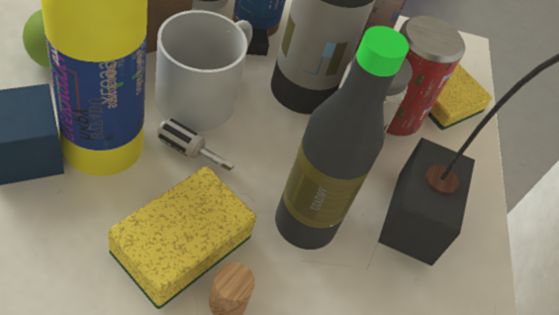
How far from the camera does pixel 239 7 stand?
26.71 inches

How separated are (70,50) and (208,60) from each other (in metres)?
0.23

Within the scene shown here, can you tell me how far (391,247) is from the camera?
1.838ft

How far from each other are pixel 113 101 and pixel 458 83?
40.3cm

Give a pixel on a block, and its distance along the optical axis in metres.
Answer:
[19,134], 0.487 metres

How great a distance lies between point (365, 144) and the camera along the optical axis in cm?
43.0

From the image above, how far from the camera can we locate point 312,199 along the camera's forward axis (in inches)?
19.03

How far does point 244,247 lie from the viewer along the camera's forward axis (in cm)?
53.4

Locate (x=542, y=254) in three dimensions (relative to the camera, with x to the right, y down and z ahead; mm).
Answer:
(417, 152, 951)

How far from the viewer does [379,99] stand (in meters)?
0.41

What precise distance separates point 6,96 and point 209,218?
206mm

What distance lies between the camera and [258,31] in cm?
68.0

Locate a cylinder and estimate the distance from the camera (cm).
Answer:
[231,291], 46.1 cm

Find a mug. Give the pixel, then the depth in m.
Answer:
(200, 50), 0.621 m

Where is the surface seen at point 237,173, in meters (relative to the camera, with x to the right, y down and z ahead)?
(-0.041, 0.016, 0.579)

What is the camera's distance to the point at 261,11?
668 millimetres
